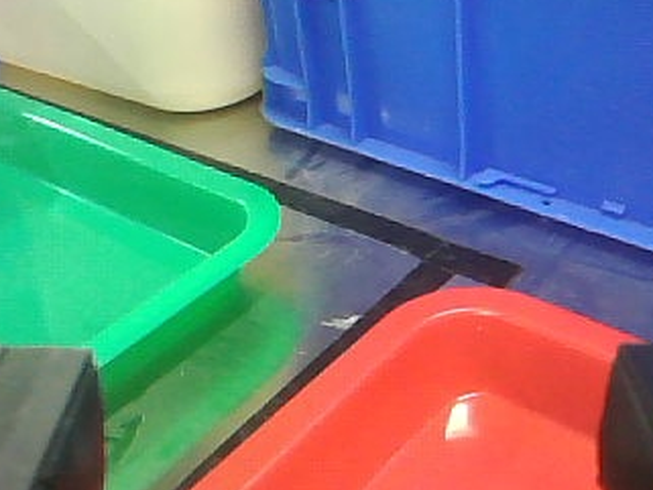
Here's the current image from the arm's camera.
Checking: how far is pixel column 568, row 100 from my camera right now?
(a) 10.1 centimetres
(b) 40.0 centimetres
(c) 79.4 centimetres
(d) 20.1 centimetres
b
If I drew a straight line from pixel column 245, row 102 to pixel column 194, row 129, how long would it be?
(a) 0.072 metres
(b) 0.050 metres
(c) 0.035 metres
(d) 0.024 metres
c
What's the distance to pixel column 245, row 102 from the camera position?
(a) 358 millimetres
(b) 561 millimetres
b
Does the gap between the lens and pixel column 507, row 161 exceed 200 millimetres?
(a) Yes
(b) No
a
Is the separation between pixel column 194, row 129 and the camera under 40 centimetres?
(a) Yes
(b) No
b
